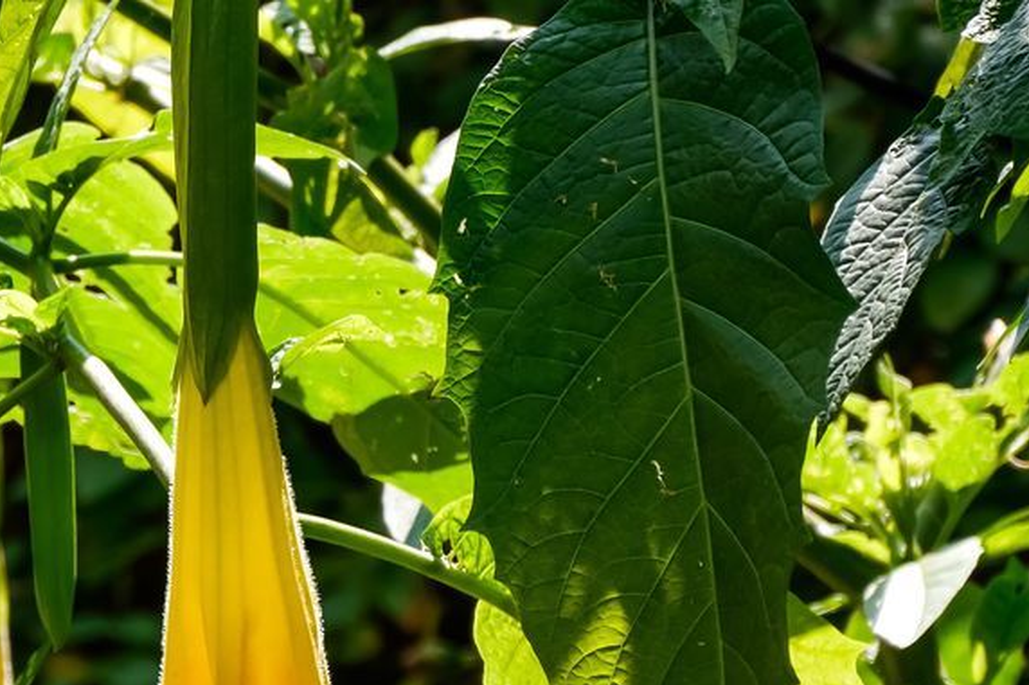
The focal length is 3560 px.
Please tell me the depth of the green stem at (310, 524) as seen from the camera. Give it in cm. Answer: 111.6
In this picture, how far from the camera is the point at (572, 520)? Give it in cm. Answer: 82.3
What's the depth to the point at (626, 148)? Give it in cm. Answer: 85.4
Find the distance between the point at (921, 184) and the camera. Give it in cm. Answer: 92.3
